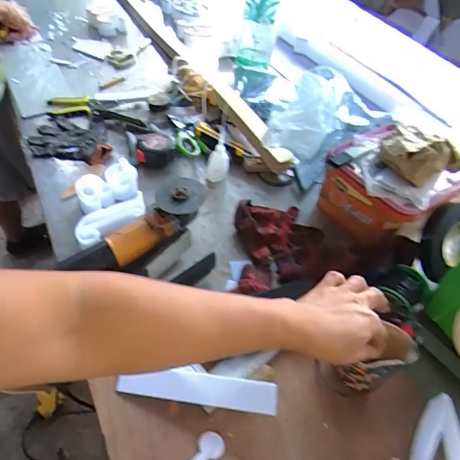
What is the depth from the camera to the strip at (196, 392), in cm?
53.5
